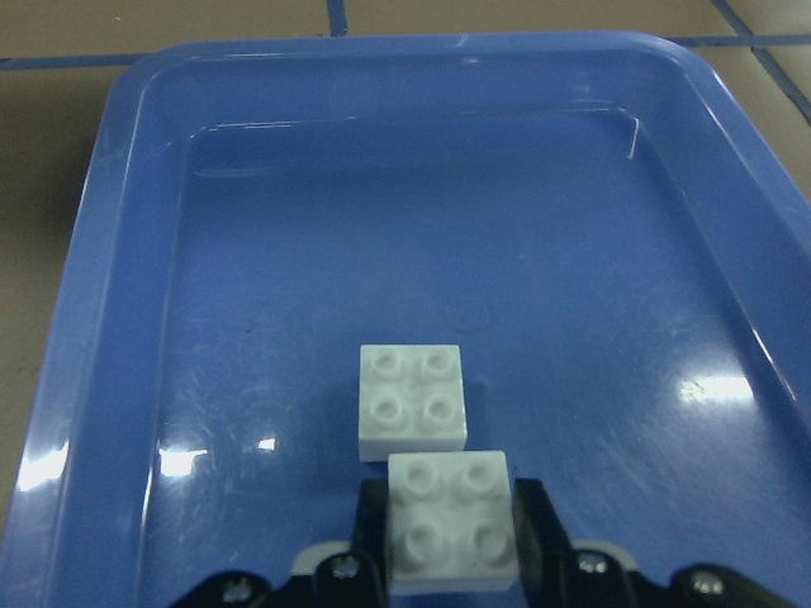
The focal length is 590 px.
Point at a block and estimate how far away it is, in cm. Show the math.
Location: (412, 395)
Endpoints: (359, 402), (464, 402)
Size in pixels = 464 − 359 = 105 px
Physical size ≈ 3.2 cm
Depth = focal length × physical size ÷ size in pixels = 590 × 3.2 ÷ 105 = 18.0 cm
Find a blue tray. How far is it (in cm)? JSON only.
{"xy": [561, 205], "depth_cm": 25.9}
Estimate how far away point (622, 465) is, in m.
0.19
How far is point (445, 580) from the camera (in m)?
0.15
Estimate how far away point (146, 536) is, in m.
0.17
